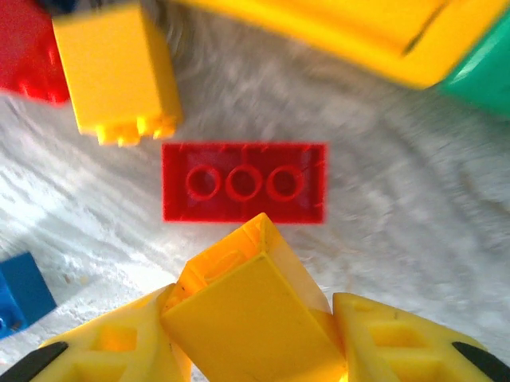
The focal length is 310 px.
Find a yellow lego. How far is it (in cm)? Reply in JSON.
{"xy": [112, 48], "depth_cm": 10.9}
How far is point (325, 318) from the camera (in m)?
0.083
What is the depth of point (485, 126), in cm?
13.8
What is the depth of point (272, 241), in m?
0.086
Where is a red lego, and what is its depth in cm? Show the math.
Position in the image: (221, 182)
Opposite edges: (162, 183), (325, 183)
Size in the image = 325 − 162 = 163 px
Actual size ≈ 6.3 cm
Depth = focal length × actual size ÷ size in the image = 310 × 6.3 ÷ 163 = 12.0 cm
